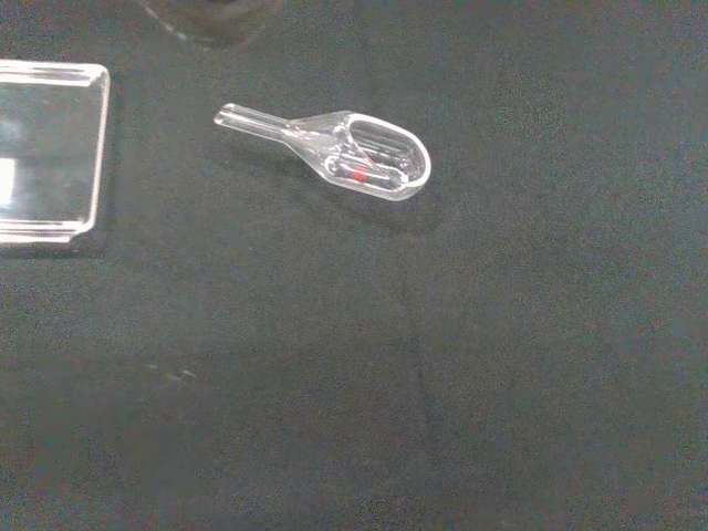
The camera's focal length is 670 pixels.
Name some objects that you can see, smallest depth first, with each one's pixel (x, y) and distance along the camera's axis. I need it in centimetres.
- clear plastic tray: [53, 115], 32.9 cm
- clear glass scoop: [361, 153], 33.8 cm

